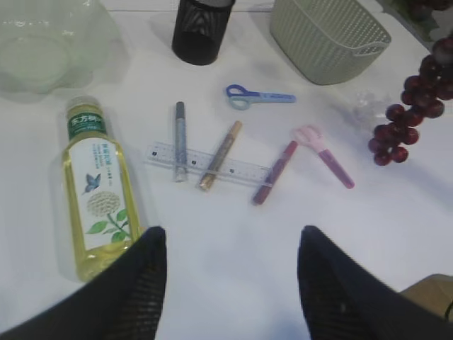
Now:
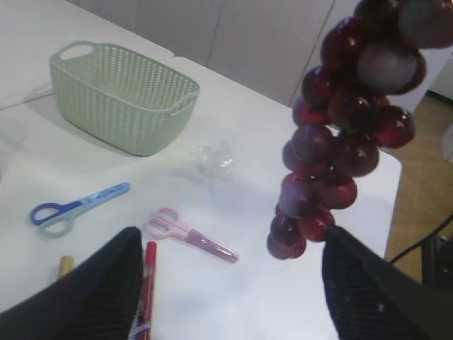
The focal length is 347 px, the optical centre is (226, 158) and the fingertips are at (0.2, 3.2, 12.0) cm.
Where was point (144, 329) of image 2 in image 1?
[268, 186]
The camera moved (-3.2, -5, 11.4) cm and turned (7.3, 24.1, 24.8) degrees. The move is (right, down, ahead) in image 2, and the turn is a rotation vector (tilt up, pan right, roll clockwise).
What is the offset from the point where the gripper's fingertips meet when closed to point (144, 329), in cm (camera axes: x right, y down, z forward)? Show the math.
Match in image 1: (268, 186)
Lens distortion: small
Without the rotation = (268, 186) rotated by (-7.3, -24.1, -24.8) degrees = (141, 243)
Parallax in y = 243 - 329 = -86 px
Pixels from centre = 243 - 158 = 85 px
Depth = (focal length · move down - pixels from centre · move ahead) / parallax = (347 · (-5) - 85 · 11.4) / (-86) = (-1735 - 969) / (-86) = -2704 / (-86) = 31.4 cm
Right of the camera ≈ -7.4 cm
Down from the camera ≈ 15.3 cm
From the fingertips = (right, down, depth) - fingertips = (-7.4, 15.3, 31.4) - (0.2, 3.2, 12.0) = (-7.6, 12.1, 19.4) cm
Would closing now pinch that exact spot? no
